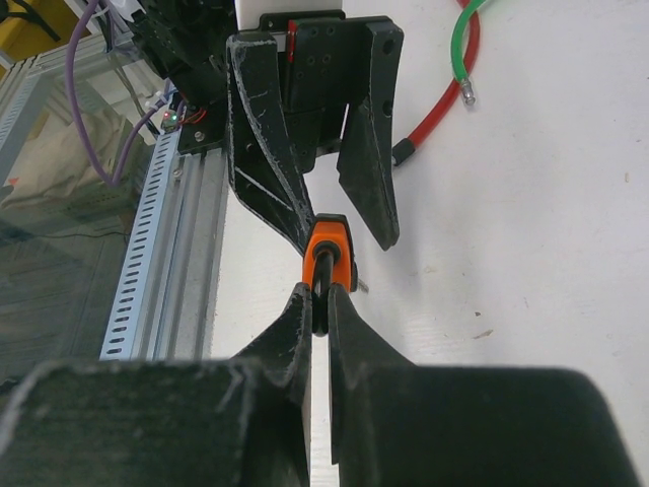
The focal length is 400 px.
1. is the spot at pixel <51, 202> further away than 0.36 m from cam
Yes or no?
Yes.
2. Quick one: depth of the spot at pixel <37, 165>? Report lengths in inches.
That's 35.5 in.
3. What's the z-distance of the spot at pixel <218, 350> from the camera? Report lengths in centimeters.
About 35.3 cm from the camera.
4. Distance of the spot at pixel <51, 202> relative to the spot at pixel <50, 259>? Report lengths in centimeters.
approx 107.9 cm
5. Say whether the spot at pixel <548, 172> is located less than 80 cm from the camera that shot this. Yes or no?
Yes.
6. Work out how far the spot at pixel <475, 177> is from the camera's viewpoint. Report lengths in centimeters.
Somewhere near 36.6 cm.
